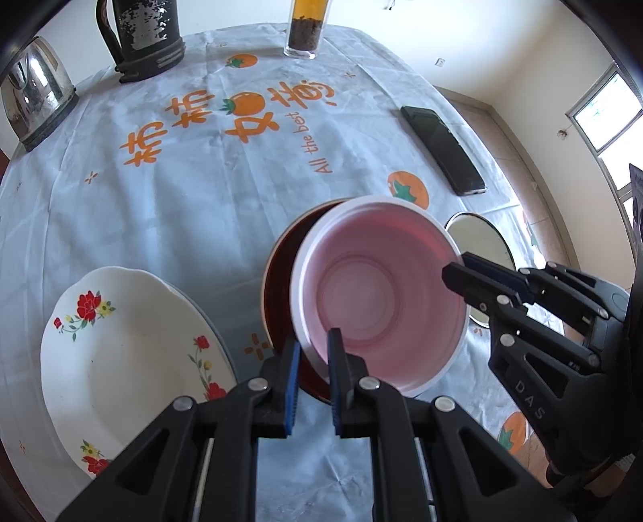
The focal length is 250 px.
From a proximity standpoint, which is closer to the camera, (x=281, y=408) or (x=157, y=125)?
(x=281, y=408)

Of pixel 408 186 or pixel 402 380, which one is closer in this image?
pixel 402 380

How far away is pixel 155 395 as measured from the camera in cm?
14.1

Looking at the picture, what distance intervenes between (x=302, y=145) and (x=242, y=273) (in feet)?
0.49

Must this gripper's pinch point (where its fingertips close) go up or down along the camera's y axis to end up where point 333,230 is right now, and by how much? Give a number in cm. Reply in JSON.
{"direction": "up", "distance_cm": 6.0}

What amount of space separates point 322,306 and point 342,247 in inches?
1.68

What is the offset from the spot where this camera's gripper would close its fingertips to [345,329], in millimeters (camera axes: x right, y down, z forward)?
(22, 4, 39)

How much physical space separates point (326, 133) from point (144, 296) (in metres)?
0.24

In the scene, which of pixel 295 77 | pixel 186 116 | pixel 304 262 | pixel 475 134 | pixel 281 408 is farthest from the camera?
pixel 475 134

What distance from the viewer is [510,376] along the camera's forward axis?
6.9 cm

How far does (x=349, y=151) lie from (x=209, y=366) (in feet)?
0.80

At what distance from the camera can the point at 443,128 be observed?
0.29m

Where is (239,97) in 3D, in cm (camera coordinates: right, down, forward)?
(-9.6, -22.7, 24.5)

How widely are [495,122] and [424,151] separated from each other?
10.892 ft

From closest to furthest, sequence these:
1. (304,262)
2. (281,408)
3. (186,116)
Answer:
1. (281,408)
2. (304,262)
3. (186,116)

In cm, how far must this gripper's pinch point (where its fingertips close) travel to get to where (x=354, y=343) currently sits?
4.9

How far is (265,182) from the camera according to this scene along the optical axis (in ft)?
0.70

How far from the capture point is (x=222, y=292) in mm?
180

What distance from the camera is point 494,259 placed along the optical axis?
20.4cm

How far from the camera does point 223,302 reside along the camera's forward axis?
17.8cm

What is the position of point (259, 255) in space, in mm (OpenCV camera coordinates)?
(-44, -15, 194)

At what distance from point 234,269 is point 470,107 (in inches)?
128.17

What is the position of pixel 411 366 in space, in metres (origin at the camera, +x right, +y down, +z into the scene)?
(0.064, 0.060, 0.145)

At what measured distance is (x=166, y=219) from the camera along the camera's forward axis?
0.19 metres

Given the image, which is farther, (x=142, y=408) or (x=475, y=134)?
(x=475, y=134)

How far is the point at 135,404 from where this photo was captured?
134 millimetres

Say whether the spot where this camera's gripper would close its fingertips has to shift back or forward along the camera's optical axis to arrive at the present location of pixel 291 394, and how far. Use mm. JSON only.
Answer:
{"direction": "back", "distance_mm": 53}
